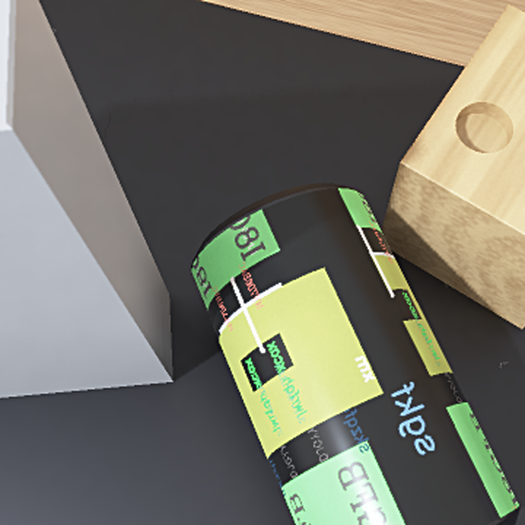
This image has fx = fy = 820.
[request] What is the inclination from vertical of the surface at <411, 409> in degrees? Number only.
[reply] 73
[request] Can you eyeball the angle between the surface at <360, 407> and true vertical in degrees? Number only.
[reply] 83
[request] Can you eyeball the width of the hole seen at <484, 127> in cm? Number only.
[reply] 1.9
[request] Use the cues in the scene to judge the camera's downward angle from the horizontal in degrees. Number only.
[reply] 70
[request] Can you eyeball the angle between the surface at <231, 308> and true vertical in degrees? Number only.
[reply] 37
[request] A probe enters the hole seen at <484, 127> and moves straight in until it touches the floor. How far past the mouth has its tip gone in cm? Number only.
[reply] 0.7
